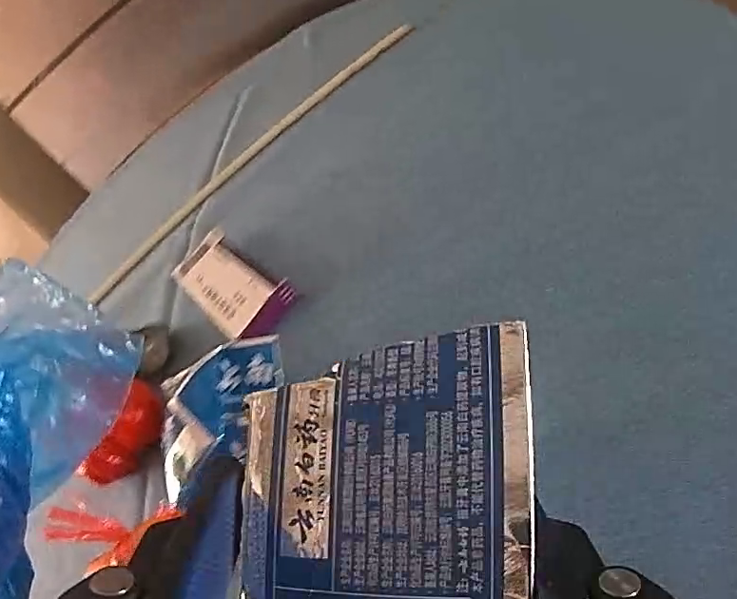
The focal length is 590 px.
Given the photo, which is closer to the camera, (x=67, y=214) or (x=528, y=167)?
(x=528, y=167)

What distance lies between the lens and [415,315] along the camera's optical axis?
292 mm

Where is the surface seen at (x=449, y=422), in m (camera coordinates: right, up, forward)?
(0.013, -0.019, 0.089)

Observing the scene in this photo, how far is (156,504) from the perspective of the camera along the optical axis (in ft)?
1.00

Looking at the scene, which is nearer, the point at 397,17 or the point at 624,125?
the point at 624,125

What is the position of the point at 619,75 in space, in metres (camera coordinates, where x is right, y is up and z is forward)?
(0.152, 0.135, 0.316)

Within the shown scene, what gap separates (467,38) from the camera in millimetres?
438

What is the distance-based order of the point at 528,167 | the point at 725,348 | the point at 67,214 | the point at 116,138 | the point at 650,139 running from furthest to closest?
1. the point at 67,214
2. the point at 116,138
3. the point at 528,167
4. the point at 650,139
5. the point at 725,348

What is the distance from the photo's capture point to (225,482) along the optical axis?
0.10m

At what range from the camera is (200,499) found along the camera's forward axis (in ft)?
0.31

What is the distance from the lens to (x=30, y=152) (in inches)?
43.25

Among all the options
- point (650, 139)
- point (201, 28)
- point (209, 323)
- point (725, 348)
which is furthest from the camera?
point (201, 28)

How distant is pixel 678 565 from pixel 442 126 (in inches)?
11.87

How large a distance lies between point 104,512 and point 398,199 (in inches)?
10.57

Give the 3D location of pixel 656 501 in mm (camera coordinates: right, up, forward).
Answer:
(100, -69, 178)

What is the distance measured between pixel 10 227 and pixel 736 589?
1.30 metres

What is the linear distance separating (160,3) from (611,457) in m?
0.79

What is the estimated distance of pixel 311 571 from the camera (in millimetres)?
88

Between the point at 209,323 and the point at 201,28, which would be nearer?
the point at 209,323

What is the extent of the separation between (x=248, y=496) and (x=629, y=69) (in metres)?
0.33

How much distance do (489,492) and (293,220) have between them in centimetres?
34.4

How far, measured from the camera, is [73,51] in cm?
75.3

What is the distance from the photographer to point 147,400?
0.32m
